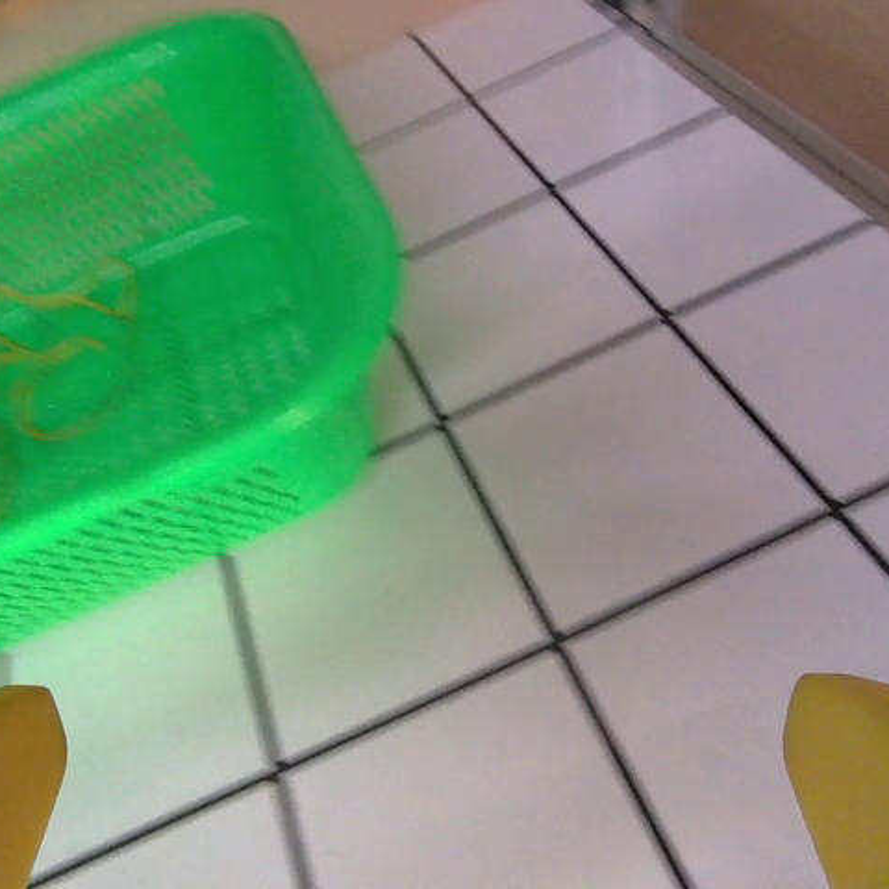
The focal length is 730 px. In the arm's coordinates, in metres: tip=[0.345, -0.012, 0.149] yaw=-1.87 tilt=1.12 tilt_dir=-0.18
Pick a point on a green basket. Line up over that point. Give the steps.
Green basket: at (182, 223)
Going straight down, the gripper lands at: (543, 868)
Gap right in the image ~ -0.149 m
Gap up in the image ~ 0.304 m
Image right, in the arm's axes = (cos(yaw), sin(yaw)) = (cos(-1.87), sin(-1.87)) = (-0.295, -0.956)
Image up, in the arm's axes = (-sin(yaw), cos(yaw)) = (0.956, -0.295)
Move = gap right * image right + gap up * image up = -0.149 * (-0.295, -0.956) + 0.304 * (0.956, -0.295) = (0.335, 0.053) m
Target = tip + move = (0.345, -0.012) + (0.335, 0.053) = (0.680, 0.041) m
Distance to move = sqrt(0.335**2 + 0.053**2) = 0.339 m
Lined up before the move (within 0.02 m)? 0.339 >= 0.02, so no
